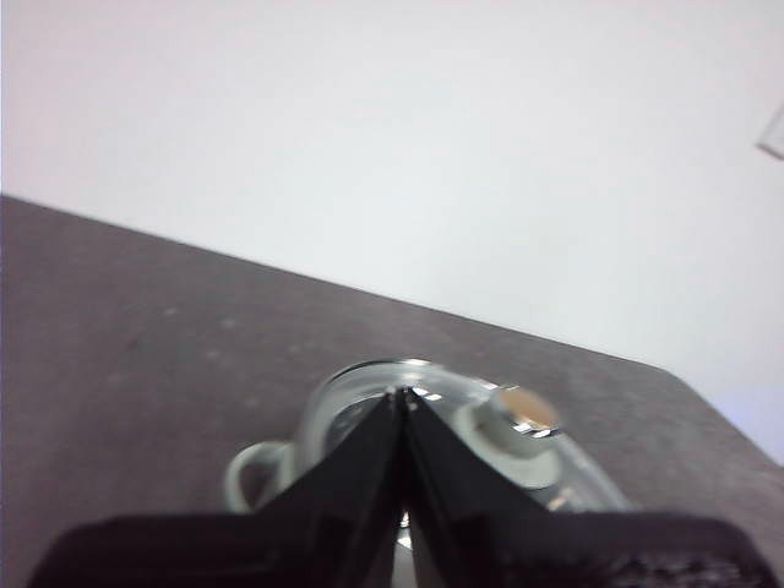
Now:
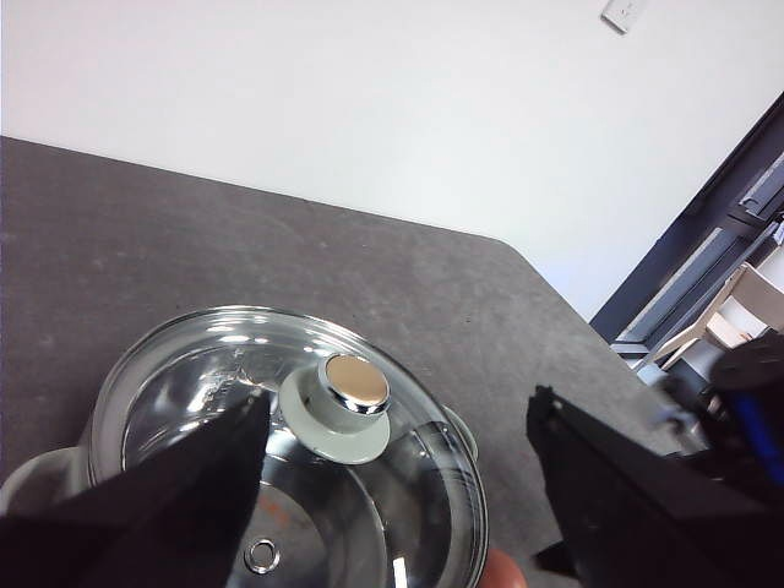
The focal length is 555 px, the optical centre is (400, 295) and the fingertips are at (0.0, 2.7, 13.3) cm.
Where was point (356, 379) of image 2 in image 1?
[527, 408]
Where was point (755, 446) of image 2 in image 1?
out of view
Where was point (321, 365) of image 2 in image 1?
[493, 394]
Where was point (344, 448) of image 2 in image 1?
[517, 472]
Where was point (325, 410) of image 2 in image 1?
[498, 432]
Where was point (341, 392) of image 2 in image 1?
[512, 417]
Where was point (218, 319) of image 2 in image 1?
[397, 371]
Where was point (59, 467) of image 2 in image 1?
[272, 458]
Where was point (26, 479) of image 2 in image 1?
[247, 462]
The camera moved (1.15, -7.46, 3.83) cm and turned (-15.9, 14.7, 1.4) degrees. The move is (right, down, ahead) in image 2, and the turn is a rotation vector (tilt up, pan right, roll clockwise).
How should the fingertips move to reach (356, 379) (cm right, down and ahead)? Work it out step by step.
In image 1: (527, 408)
Lens distortion: small
Corrected for the turn = (527, 408) rotated by (15.9, -14.7, -1.4) degrees = (381, 249)
Shift in y = 249 − 379 = -130 px
Pixels from centre = 249 − 295 = -46 px
Depth = (focal length × move down − pixels from centre × move ahead) / shift = (555 × (-7.46) − (-46) × 3.83) / (-130) = (-4140.3 − (-176.18)) / (-130) = -3964.12 / (-130) = 30.5 cm
Right of the camera = (x − centre x) × depth / focal length = (356 − 400) × 30.5 / 555 = -2.4 cm
Down from the camera = (y − centre y) × depth / focal length = (379 − 295) × 30.5 / 555 = 4.6 cm
From the fingertips = (right, down, depth) − fingertips = (-2.4, 4.6, 30.5) − (0.0, 2.7, 13.3) = (-2.4, 1.9, 17.2) cm
Between the fingers? no
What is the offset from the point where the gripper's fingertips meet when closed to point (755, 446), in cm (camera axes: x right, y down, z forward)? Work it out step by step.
In image 1: out of view, so can't triangulate
Depth by eye ≈ 29.3 cm
Right of the camera = (x − centre x) × depth / focal length = (755 − 400) × 29.3 / 555 = 18.7 cm
Down from the camera = (y − centre y) × depth / focal length = (446 − 295) × 29.3 / 555 = 8.0 cm
From the fingertips = (right, down, depth) − fingertips = (18.7, 8.0, 29.3) − (0.0, 2.7, 13.3) = (18.7, 5.3, 16.0) cm
Between the fingers? no
